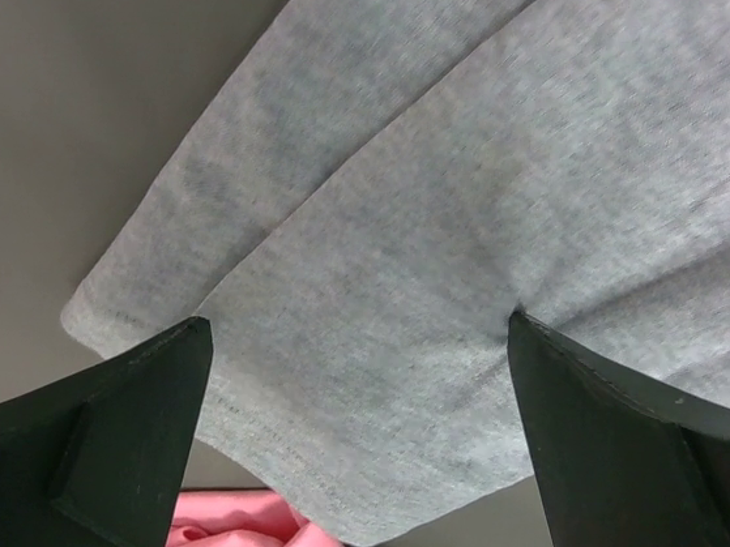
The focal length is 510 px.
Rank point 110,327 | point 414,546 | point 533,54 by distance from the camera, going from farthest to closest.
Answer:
point 414,546
point 110,327
point 533,54

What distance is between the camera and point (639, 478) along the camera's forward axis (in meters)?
0.080

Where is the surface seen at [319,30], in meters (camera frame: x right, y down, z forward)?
(-0.010, -0.053, 0.110)

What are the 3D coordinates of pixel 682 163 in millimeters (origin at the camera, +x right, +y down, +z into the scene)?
(72, -25, 116)

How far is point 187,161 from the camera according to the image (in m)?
0.134

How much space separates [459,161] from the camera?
123 mm

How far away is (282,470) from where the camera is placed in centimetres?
20.6

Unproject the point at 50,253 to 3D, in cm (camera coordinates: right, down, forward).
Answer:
(-10.3, -0.6, 16.3)

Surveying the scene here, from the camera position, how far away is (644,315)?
0.143 m

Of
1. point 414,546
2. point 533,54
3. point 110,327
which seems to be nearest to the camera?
point 533,54

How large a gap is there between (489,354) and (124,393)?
0.349 feet

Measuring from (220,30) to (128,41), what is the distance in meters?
0.023

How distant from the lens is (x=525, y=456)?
189 mm

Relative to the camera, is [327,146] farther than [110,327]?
No

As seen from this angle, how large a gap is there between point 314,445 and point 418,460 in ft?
0.133

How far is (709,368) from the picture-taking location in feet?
0.495

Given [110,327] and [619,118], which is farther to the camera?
[110,327]

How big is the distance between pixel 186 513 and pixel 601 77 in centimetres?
24.8

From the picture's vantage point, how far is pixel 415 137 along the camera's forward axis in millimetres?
121

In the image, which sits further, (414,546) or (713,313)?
(414,546)

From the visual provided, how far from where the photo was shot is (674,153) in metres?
0.114

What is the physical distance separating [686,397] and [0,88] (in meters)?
0.171
